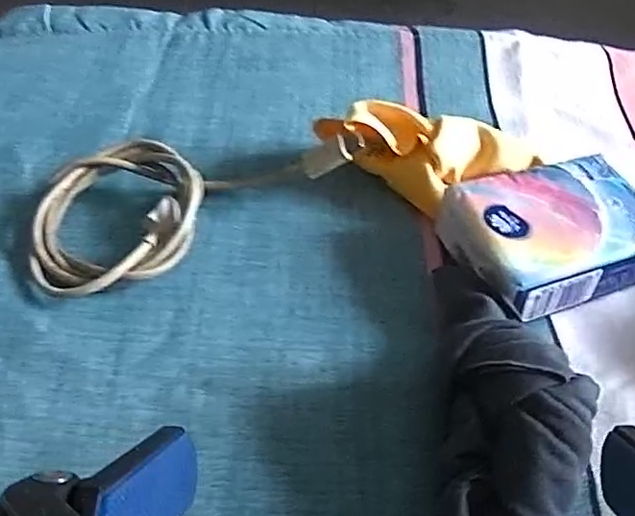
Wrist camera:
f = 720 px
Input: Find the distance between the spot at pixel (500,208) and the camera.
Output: 0.233 m
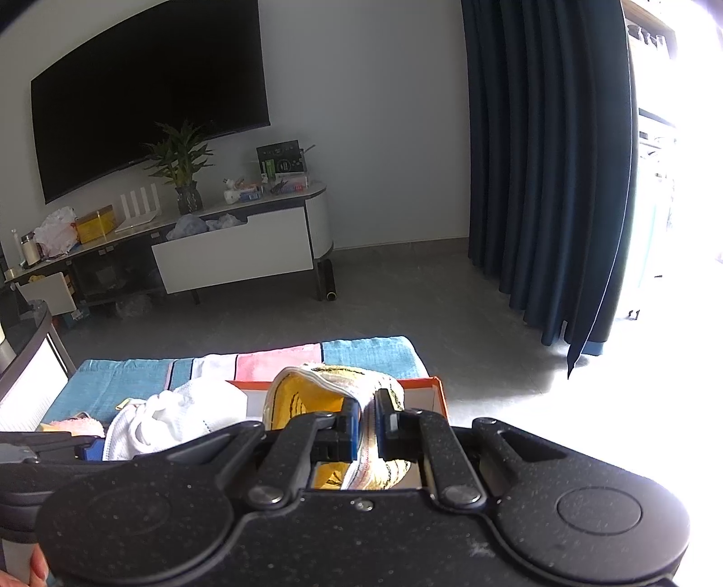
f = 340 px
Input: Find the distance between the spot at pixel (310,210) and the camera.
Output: 1.103 m
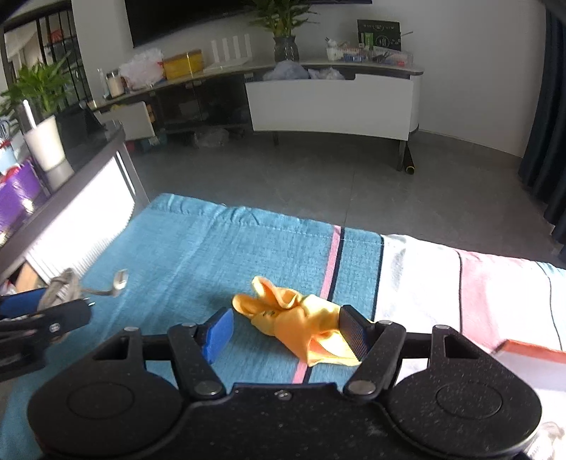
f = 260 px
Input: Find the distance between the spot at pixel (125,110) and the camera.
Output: 1.031 m
